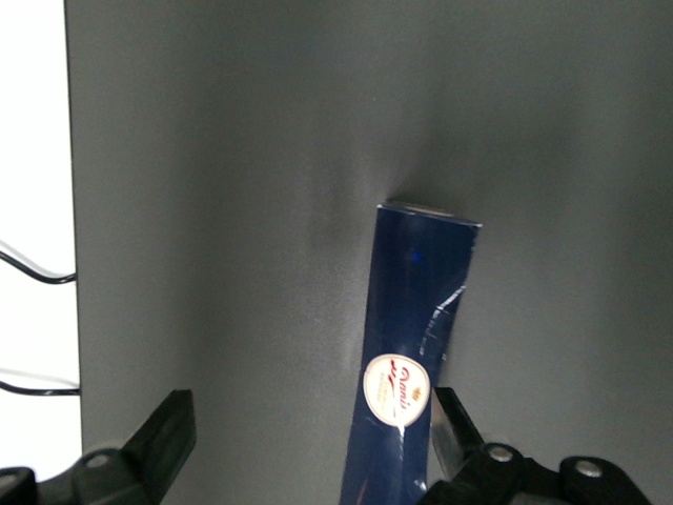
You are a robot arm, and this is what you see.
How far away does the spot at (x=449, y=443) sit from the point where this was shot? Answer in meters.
0.122 m
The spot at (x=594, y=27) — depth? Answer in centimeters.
24.5 cm
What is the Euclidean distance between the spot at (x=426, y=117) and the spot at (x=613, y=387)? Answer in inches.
9.0 in
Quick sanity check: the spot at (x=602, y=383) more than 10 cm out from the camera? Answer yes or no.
yes
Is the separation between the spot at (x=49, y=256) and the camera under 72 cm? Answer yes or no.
yes
